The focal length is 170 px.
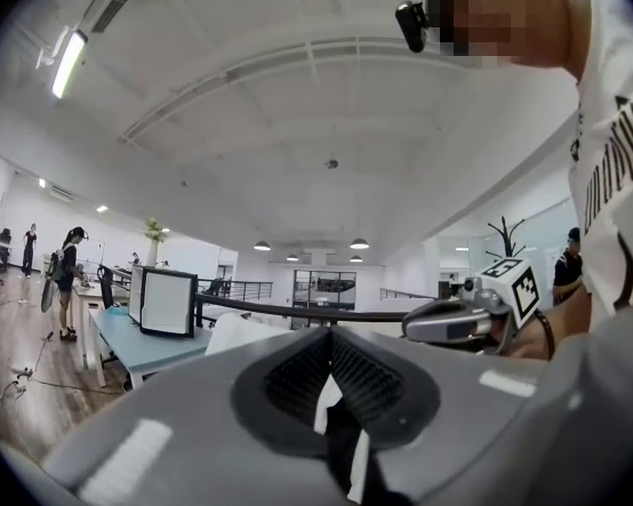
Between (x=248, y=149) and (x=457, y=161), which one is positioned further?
(x=248, y=149)

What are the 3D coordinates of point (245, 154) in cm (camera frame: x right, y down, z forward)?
(-149.8, -201.6, 311.4)

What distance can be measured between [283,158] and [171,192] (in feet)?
9.507

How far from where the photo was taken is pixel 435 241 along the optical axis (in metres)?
3.381

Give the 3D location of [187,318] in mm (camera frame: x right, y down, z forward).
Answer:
(-881, 453, 1001)

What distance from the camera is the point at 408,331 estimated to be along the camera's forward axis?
17.6 cm

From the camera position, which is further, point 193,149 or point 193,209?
point 193,209

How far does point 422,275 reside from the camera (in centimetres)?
359.1

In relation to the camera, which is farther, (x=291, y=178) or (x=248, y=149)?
(x=291, y=178)

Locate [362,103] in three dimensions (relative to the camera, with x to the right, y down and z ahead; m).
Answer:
(0.635, -2.115, 1.885)

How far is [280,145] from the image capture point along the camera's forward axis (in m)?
2.869

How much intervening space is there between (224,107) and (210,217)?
3351 mm

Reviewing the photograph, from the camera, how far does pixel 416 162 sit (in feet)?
9.491

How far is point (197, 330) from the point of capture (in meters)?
1.238

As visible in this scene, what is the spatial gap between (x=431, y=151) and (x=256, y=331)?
3.364 meters

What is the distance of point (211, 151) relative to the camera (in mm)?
2894

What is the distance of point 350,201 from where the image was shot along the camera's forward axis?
191.02 inches

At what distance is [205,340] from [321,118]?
10.182 feet

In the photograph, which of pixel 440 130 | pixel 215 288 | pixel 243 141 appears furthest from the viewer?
pixel 215 288

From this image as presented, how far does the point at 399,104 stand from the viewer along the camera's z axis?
1772 millimetres

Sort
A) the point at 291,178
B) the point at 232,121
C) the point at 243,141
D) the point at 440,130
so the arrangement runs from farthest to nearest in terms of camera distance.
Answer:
the point at 291,178
the point at 243,141
the point at 232,121
the point at 440,130

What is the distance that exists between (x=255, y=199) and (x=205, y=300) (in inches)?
162.62

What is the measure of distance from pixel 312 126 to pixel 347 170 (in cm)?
134.0
